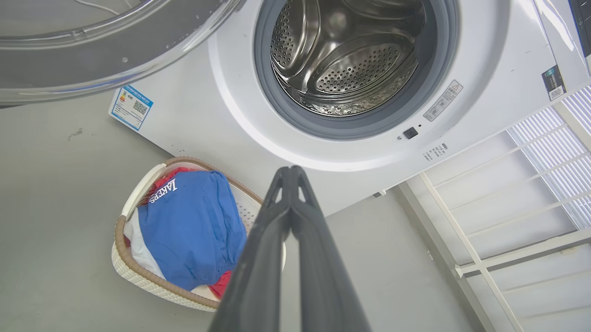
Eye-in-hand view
Does the camera see pixel column 449, row 231 at a greater distance than pixel column 172, row 152? Answer yes or no.
=> yes
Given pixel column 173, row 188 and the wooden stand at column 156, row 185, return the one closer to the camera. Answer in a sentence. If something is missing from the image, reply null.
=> null
Could you estimate how far the washing machine door at column 106, row 50 is from the camera? No need to be exact. Tell me briefly. If something is missing from the image, reply null.
=> Close to 23 centimeters.
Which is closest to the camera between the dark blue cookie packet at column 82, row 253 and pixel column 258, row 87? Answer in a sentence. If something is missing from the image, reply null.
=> null
